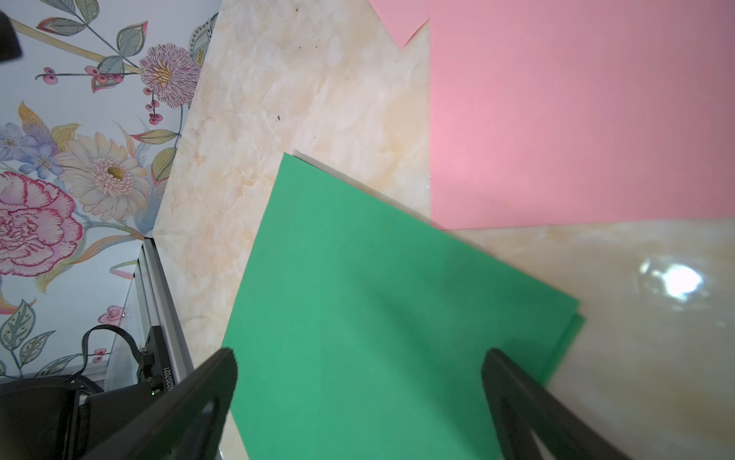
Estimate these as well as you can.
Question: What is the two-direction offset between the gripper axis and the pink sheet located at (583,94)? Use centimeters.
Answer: right: 7.8 / up: 8.4

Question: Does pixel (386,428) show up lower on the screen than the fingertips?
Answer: yes

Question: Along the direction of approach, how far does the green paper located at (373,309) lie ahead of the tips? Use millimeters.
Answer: 35

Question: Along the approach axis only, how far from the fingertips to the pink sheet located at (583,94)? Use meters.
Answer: 0.038

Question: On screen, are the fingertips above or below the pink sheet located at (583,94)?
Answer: below

